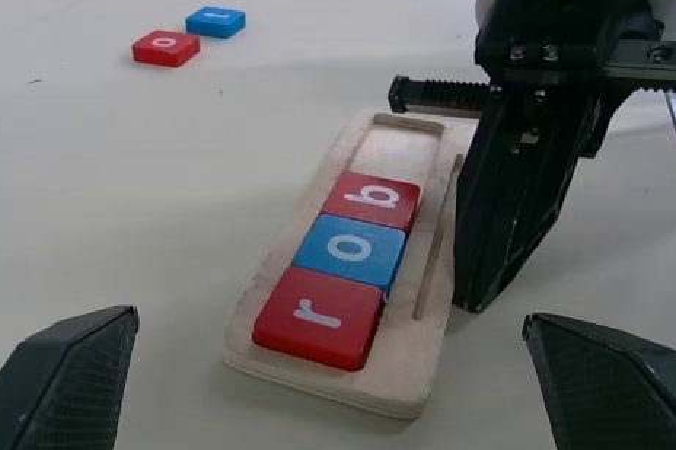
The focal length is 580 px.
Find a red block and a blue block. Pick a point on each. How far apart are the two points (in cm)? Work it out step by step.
Red block: at (319, 316), depth: about 18.2 cm
Blue block: at (359, 251), depth: about 20.5 cm
Difference in the image plane: about 2.7 cm
Depth difference = 20.5 - 18.2 = 2.3 cm
Total distance = sqrt(difference in the image plane^2 + depth difference^2) = sqrt(2.7^2 + 2.3^2) = 3.5 cm
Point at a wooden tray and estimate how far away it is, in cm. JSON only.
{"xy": [420, 152], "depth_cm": 27.6}
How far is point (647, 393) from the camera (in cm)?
7.0
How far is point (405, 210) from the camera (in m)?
0.226
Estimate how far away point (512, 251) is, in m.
0.189
